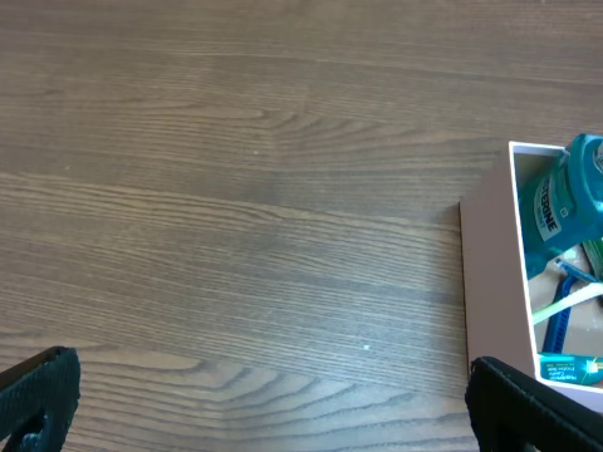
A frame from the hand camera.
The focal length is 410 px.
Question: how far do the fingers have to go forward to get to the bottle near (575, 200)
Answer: 18.9 centimetres

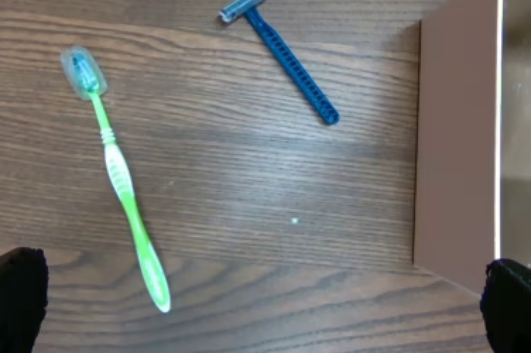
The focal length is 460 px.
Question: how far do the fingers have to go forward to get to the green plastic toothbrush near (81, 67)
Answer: 21.4 centimetres

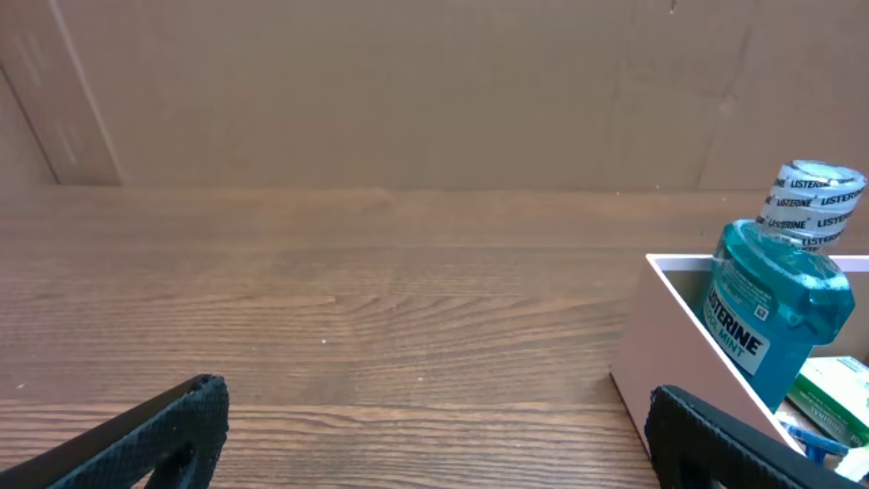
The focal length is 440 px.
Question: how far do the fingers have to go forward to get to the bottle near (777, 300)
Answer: 10.5 centimetres

